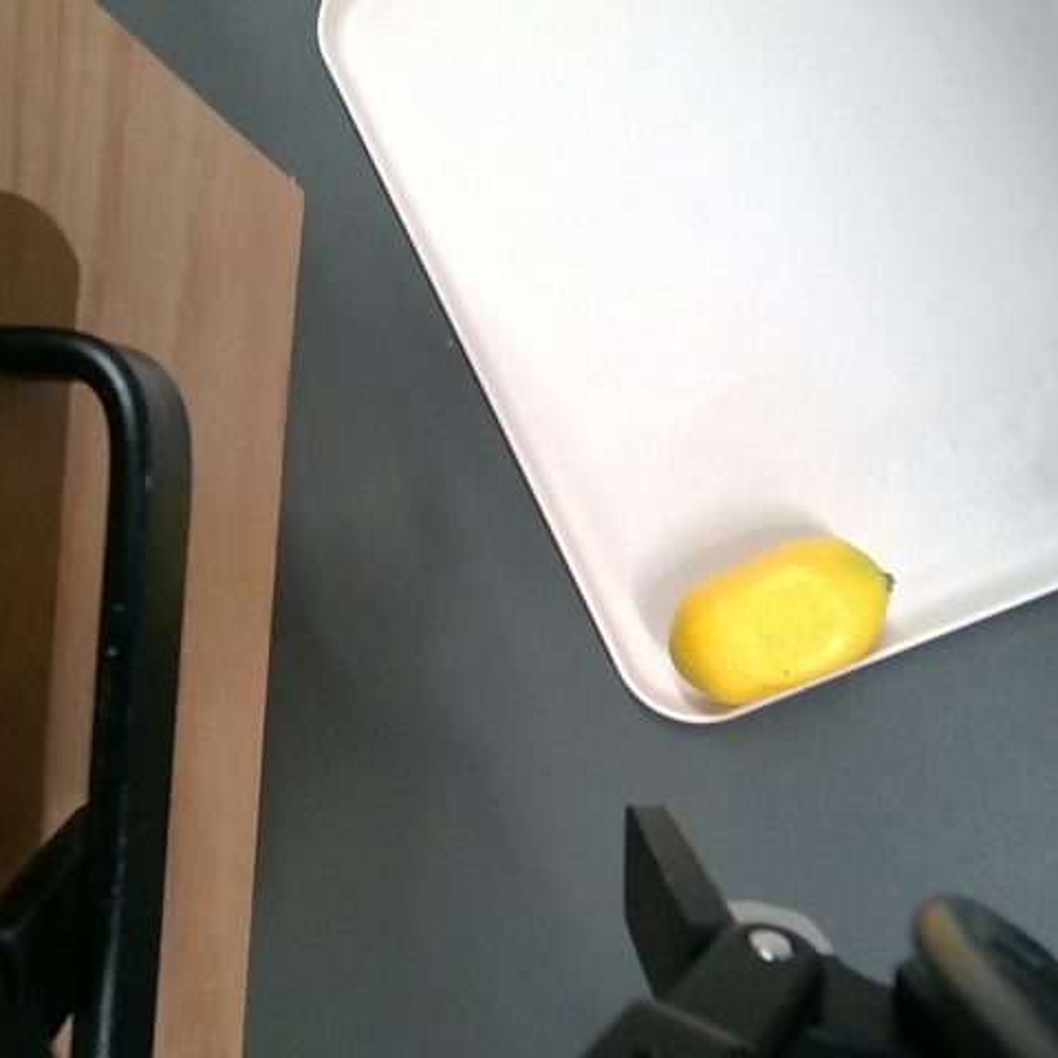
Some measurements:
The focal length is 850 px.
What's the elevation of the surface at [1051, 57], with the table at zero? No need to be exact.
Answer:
Its height is 0 centimetres.
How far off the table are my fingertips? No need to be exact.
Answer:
I'd estimate 24 centimetres.
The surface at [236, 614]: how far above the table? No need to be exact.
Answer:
Its height is 19 centimetres.
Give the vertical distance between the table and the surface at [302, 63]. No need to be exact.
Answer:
Its height is 0 centimetres.
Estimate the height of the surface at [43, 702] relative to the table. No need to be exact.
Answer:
It's 26 centimetres up.
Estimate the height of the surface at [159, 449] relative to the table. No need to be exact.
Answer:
Its height is 27 centimetres.
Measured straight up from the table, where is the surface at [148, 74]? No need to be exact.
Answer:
Its height is 22 centimetres.
